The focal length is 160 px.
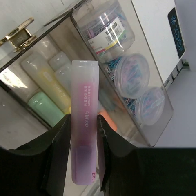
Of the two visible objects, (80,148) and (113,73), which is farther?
(113,73)

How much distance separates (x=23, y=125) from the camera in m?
0.183

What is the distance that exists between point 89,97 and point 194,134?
285 millimetres

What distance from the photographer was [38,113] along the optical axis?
0.182 m

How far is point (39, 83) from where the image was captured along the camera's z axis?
0.175 meters

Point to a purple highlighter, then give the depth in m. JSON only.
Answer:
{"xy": [84, 135], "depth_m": 0.140}

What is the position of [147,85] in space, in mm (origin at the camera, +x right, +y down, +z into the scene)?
(70, -17, 229)

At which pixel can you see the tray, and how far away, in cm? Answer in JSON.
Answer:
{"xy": [157, 123], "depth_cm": 26.0}

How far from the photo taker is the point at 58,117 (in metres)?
0.185

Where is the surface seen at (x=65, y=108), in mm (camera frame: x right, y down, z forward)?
(-39, 13, 190)

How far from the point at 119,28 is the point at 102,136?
0.128 m

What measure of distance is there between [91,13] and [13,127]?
0.149 meters

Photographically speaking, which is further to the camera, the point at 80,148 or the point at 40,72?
the point at 40,72

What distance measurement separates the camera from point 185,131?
1.110ft

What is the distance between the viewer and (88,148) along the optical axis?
146 millimetres

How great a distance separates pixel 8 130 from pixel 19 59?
80mm

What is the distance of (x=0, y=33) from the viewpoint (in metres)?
0.155

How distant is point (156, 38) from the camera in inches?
12.52

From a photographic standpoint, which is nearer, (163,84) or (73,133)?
(73,133)

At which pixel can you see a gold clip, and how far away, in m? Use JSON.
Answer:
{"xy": [17, 36], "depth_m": 0.131}
